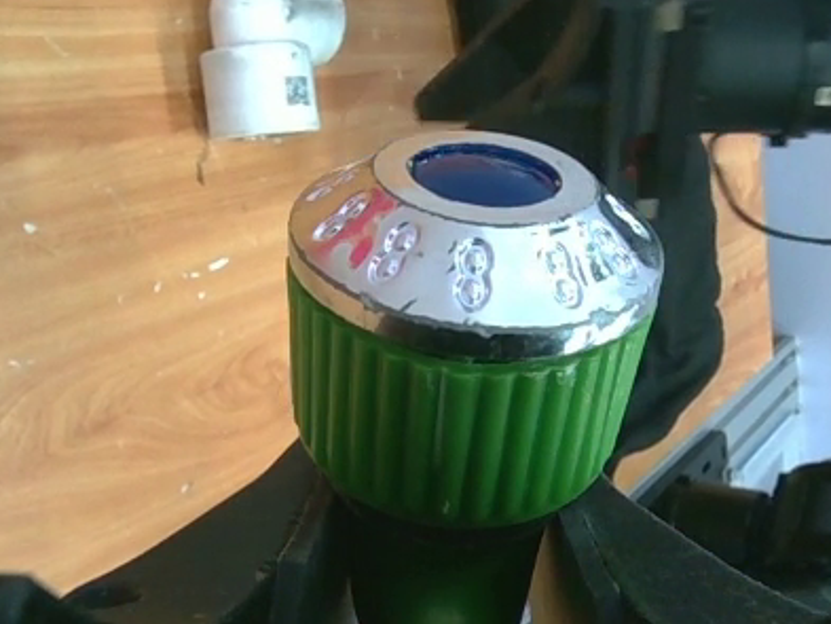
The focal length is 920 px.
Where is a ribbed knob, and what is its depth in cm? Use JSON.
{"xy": [472, 263], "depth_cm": 8.5}
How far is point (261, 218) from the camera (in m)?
0.339
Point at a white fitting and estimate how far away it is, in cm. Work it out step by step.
Position in the image: (278, 5)
Edge pixels: (214, 47), (322, 65)
Apparent span = √((322 − 214)² + (65 − 47)²) = 109 px
Actual span ≈ 3.8 cm
Depth = focal length × actual span / apparent span = 920 × 3.8 / 109 = 32.1 cm
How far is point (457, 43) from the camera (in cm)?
43.2
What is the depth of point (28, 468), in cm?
26.9
